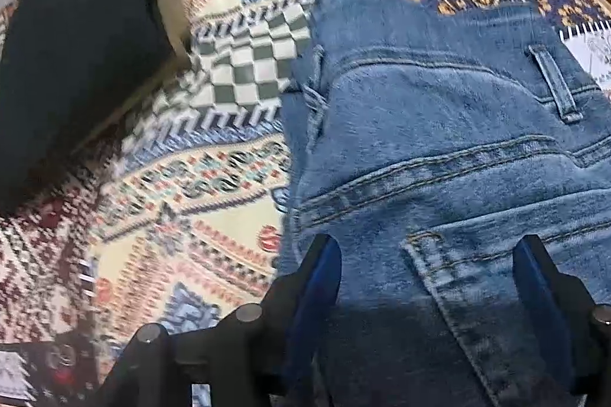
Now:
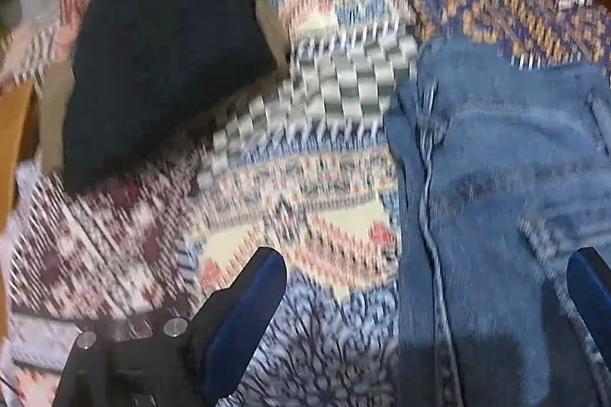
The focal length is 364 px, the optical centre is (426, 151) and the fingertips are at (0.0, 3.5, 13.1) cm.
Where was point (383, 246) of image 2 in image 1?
[274, 254]
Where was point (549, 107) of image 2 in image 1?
[475, 62]
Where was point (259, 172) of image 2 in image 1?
[143, 174]
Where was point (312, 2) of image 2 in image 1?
out of view
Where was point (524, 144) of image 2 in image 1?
[436, 115]
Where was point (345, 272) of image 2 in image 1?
[233, 287]
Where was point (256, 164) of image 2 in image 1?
[142, 166]
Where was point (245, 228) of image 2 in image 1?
[130, 239]
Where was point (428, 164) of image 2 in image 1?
[304, 149]
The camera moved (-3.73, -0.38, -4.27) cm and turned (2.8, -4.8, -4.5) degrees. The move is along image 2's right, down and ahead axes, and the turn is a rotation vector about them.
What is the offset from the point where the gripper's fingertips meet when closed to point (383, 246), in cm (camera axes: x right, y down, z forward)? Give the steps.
In image 1: (274, 254)
Lens distortion: too large to triangulate
Depth by eye ≈ 19.5 cm
Right of the camera ≈ -2.4 cm
Down from the camera ≈ 5.3 cm
From the fingertips = (right, down, depth) − fingertips = (-2.4, 5.3, 19.5) − (0.0, 3.5, 13.1) = (-2.4, 1.8, 6.4) cm
Would closing now pinch that exact spot? no
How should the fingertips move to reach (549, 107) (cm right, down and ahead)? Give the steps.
In image 1: (475, 62)
Lens distortion: too large to triangulate
Depth by eye ≈ 20.9 cm
Right of the camera ≈ 7.4 cm
Down from the camera ≈ -2.6 cm
From the fingertips = (right, down, depth) − fingertips = (7.4, -2.6, 20.9) − (0.0, 3.5, 13.1) = (7.4, -6.1, 7.8) cm
Would closing now pinch that exact spot? no
